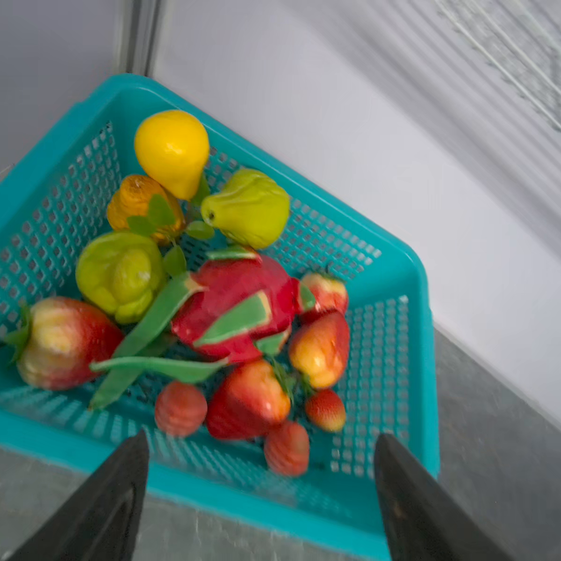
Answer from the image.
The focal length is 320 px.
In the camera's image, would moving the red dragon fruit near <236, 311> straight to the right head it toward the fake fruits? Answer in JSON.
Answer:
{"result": "no"}
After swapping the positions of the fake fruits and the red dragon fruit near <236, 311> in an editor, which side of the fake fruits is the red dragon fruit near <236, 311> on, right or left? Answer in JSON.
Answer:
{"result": "left"}
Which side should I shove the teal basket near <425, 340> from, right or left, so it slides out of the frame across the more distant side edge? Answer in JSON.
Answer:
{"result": "right"}
